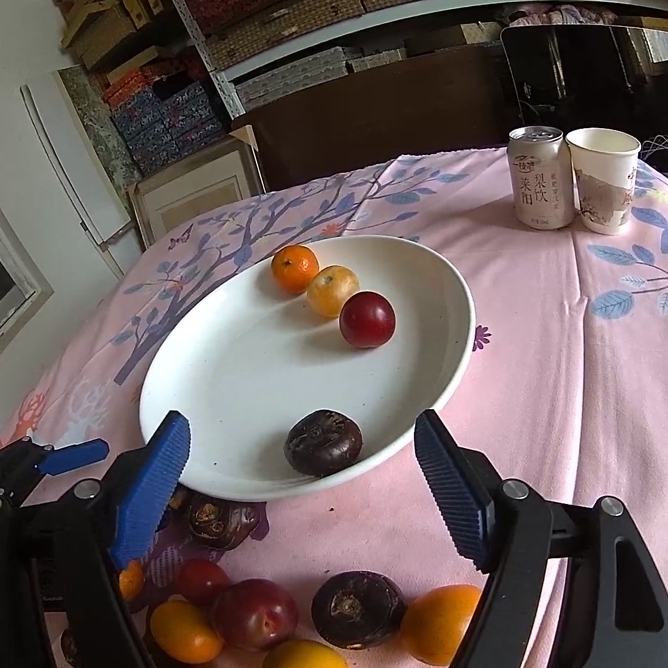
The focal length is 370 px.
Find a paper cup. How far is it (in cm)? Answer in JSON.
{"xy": [602, 179], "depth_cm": 21.2}
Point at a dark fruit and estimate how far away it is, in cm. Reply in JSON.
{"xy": [324, 444], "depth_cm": 18.1}
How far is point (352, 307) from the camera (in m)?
0.25
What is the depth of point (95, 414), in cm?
34.4
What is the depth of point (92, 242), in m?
1.33
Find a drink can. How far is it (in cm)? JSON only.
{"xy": [540, 179], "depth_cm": 25.8}
